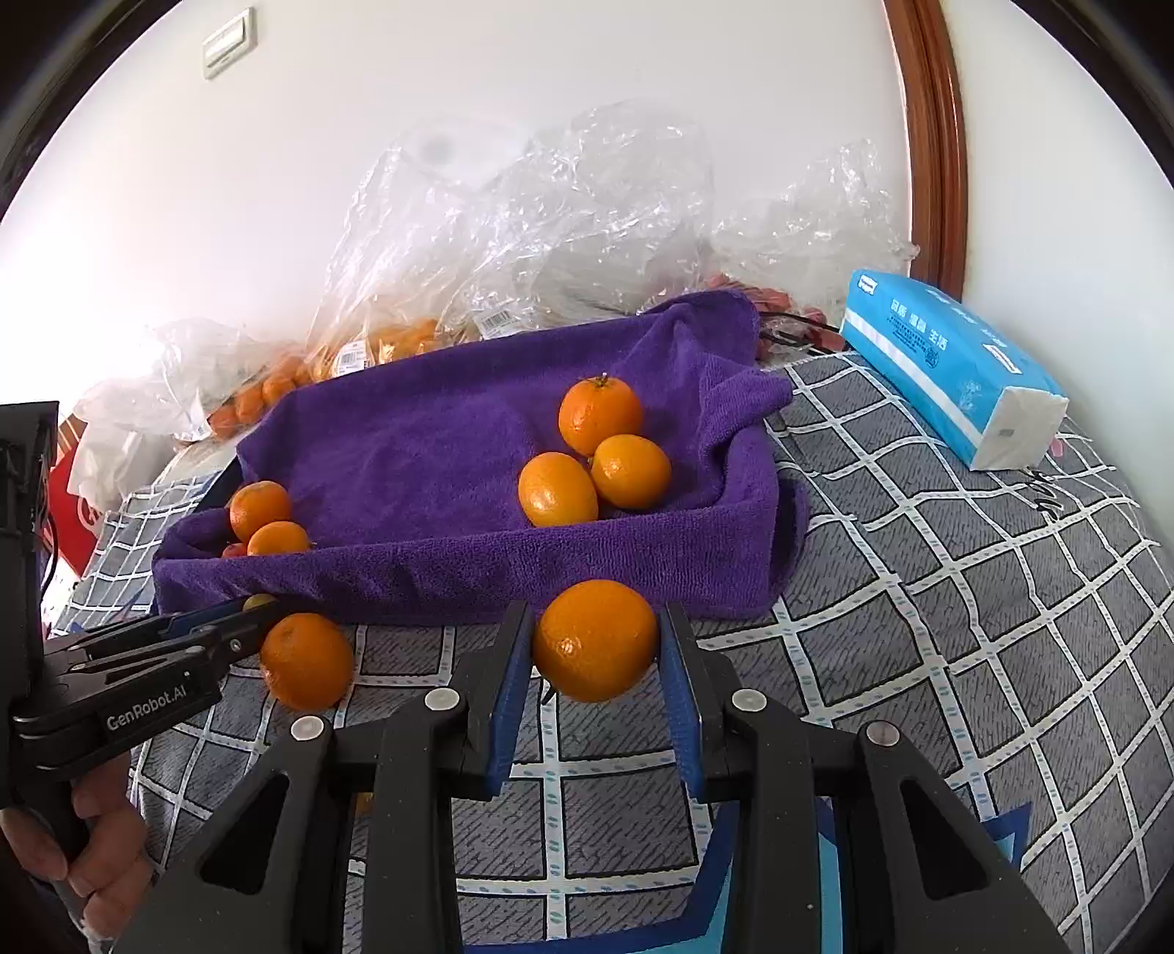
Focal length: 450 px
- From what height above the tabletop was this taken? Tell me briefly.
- It's 13.7 cm up.
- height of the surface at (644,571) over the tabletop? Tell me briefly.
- Its height is 2.1 cm.
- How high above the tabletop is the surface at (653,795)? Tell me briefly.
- It's 0.0 cm up.
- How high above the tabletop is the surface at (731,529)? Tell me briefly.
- Its height is 3.0 cm.
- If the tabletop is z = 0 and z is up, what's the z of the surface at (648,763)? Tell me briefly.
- Its height is 0.0 cm.
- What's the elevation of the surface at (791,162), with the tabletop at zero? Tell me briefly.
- It's 14.7 cm up.
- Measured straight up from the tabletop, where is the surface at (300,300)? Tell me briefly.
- It's 10.7 cm up.
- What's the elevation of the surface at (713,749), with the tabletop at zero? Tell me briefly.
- It's 5.9 cm up.
